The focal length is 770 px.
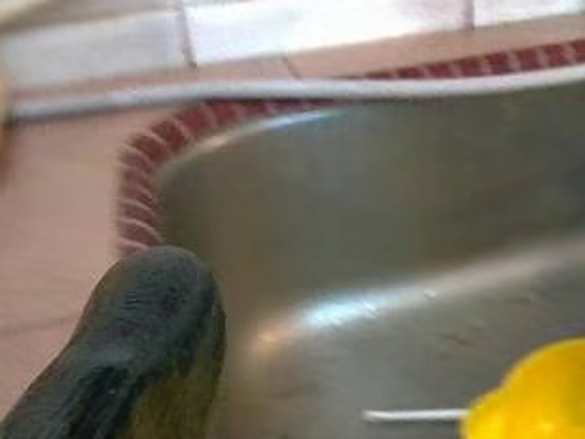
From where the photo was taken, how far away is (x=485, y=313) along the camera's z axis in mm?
483

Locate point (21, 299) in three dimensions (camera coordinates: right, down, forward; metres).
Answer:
(-0.093, 0.029, 0.281)

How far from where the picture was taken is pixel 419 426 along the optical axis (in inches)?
16.15

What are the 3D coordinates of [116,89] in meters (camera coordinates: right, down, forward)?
(-0.099, -0.074, 0.470)

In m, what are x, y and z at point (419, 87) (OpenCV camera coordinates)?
(0.075, -0.076, 0.444)

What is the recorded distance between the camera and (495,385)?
429 mm

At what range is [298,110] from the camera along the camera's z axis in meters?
0.446

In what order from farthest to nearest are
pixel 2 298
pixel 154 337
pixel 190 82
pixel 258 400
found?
1. pixel 190 82
2. pixel 258 400
3. pixel 2 298
4. pixel 154 337

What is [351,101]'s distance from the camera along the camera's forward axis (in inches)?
17.64

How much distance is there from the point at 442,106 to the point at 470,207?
7.2 centimetres

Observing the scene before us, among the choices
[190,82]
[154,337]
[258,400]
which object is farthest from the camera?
[190,82]

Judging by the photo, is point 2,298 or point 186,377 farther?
point 2,298

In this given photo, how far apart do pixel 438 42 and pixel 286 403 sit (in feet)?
0.837

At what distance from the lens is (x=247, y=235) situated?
441 mm

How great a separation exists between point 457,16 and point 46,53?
0.264 m

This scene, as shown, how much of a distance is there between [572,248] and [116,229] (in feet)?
1.070

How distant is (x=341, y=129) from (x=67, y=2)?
6.90 inches

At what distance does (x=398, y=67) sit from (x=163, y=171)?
0.161 m

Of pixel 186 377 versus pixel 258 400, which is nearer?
pixel 186 377

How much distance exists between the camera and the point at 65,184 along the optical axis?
0.364m

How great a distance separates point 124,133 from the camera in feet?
1.357

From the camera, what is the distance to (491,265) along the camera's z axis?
50.5 cm

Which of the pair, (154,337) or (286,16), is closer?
(154,337)
